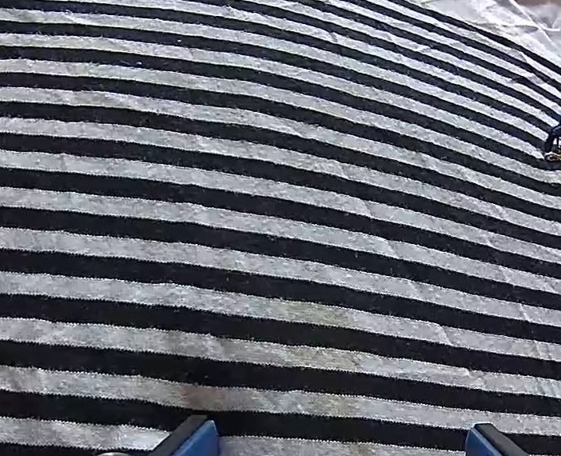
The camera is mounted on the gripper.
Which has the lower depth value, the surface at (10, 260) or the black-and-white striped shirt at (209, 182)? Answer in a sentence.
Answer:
Comparing the surface at (10, 260) and the black-and-white striped shirt at (209, 182), the smaller distance from the camera belongs to the surface at (10, 260).
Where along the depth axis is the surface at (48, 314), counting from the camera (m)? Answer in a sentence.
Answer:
From where the picture was taken, the surface at (48, 314) is about 0.16 m away.
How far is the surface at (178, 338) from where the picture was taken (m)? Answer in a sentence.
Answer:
The estimated depth of the surface at (178, 338) from the camera is 0.17 m.
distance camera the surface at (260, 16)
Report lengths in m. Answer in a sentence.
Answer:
The depth of the surface at (260, 16) is 0.25 m.
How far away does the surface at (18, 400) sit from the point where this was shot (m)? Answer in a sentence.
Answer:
Judging by eye, the surface at (18, 400) is 0.15 m from the camera.
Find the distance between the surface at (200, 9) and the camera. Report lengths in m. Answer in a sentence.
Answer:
The camera's distance to the surface at (200, 9) comes out to 0.25 m.
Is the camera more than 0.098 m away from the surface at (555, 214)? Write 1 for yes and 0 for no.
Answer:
1
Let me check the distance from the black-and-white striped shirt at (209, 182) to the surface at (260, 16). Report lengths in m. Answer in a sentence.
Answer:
The segment joining the black-and-white striped shirt at (209, 182) and the surface at (260, 16) has a length of 0.10 m.
